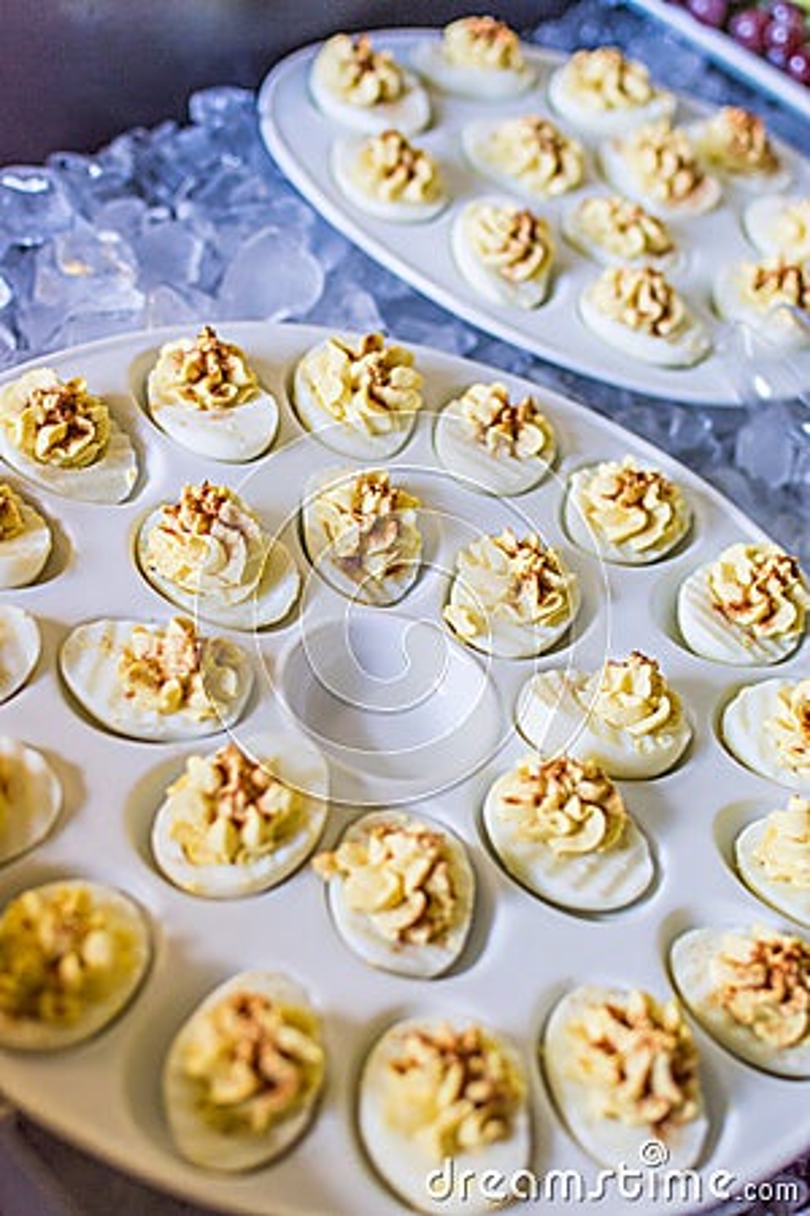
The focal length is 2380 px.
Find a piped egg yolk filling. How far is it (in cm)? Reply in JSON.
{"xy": [452, 1090], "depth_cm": 61.3}
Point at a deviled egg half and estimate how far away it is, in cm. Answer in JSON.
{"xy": [244, 1074], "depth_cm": 60.4}
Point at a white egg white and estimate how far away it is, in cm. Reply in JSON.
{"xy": [187, 1090], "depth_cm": 61.1}
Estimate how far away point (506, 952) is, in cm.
65.8
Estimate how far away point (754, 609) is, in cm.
74.8
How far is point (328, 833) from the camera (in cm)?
67.0
